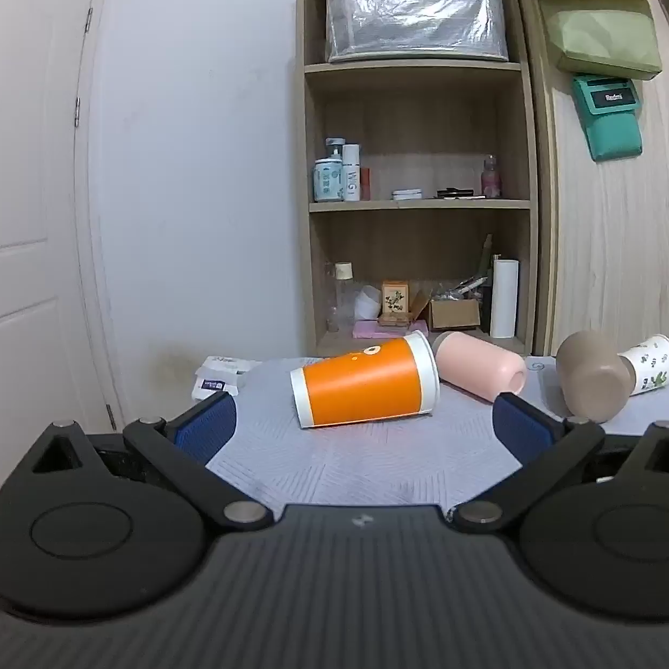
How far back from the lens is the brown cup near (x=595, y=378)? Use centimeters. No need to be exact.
34 centimeters.
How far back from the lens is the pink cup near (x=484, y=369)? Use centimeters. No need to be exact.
42 centimeters.
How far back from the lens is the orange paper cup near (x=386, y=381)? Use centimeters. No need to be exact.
37 centimeters.
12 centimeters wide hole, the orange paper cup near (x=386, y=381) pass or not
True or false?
True.
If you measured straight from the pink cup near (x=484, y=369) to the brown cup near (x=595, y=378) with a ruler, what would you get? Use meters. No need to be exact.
0.12 meters.
